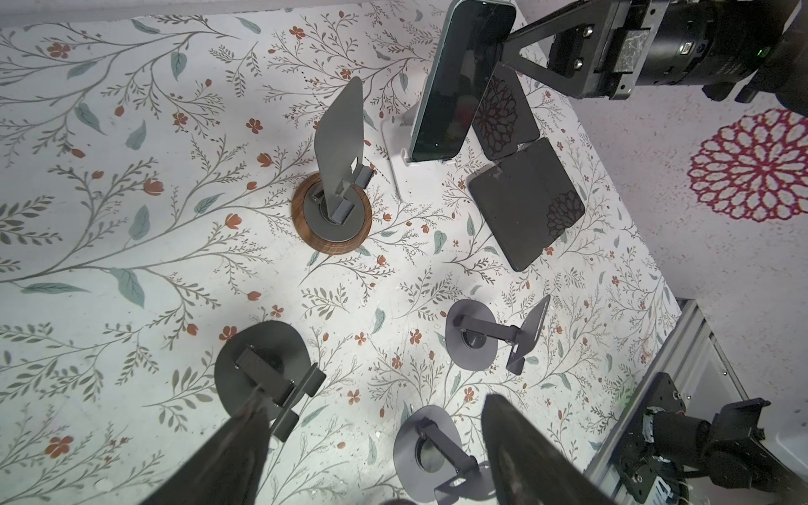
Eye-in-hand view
The TCP must translate sideways to align with the white stand seen at <419, 177>, by 5.8 centimeters to the right.
Right now, the phone stand seen at <475, 332> is 29.4 centimeters from the gripper tips.
To be level with the white stand seen at <419, 177>, the gripper must still advance 32.5 centimeters.
